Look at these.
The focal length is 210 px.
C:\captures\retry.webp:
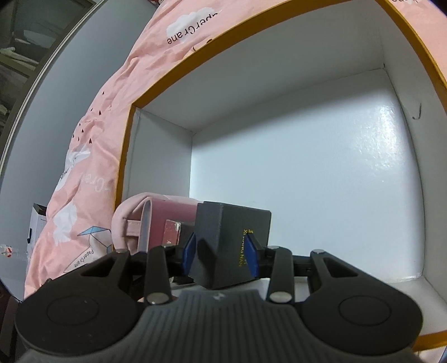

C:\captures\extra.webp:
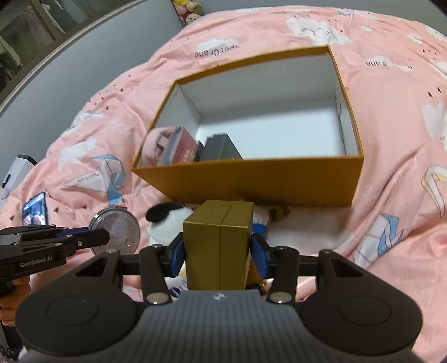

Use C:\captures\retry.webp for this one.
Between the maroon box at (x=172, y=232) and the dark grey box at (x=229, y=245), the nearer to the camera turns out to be the dark grey box.
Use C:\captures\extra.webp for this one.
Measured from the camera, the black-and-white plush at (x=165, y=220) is 26.8 centimeters away.
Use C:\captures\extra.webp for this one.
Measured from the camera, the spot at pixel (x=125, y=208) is 23.2 centimeters away.
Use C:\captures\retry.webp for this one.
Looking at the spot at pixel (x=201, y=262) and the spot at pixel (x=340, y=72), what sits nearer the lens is the spot at pixel (x=201, y=262).
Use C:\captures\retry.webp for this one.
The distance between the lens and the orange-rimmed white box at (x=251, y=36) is 14.8 centimeters.
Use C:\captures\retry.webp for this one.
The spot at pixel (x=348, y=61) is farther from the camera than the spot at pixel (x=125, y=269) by 8.0 centimeters.
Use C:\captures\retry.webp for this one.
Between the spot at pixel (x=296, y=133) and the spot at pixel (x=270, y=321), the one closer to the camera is the spot at pixel (x=270, y=321).
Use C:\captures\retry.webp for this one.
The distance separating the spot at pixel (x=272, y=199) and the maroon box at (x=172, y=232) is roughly 10.9 centimeters.
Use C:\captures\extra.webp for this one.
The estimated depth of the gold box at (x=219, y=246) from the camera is 12.1 centimeters.
